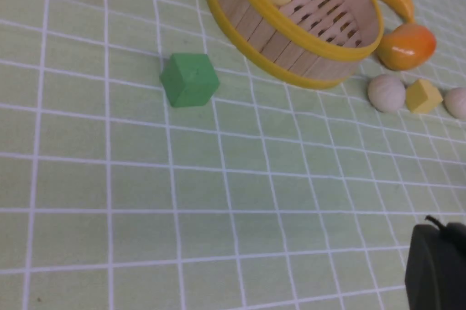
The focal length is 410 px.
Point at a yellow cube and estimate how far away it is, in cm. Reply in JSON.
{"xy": [423, 95], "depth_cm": 57.6}
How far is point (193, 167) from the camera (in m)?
0.354
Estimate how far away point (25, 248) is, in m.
0.255
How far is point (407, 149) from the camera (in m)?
0.553
